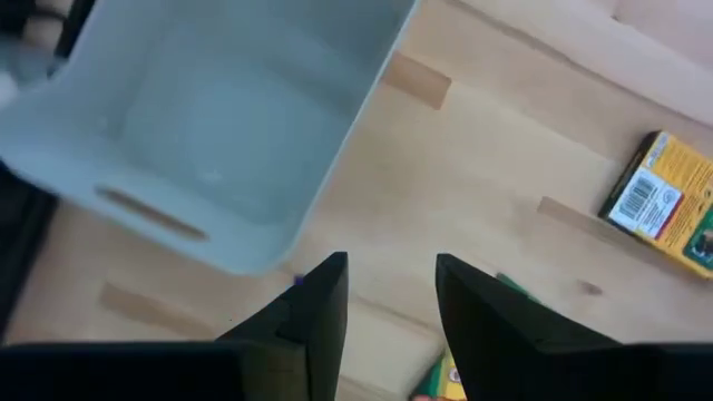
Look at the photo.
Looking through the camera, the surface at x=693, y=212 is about 10.2 inches away.
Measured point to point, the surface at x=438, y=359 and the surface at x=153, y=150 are 9.6 inches apart.
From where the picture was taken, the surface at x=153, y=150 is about 9.0 inches away.
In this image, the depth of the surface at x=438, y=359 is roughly 10.4 inches.
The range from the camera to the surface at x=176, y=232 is 9.3 inches.
